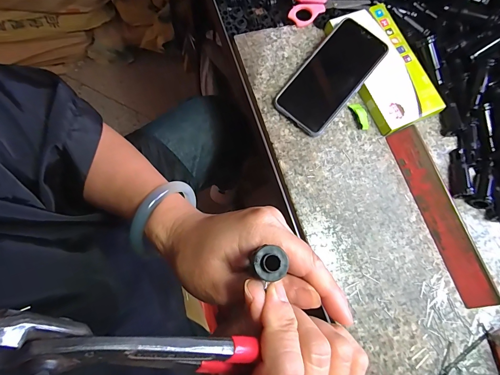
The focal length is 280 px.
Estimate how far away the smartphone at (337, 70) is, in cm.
36.8
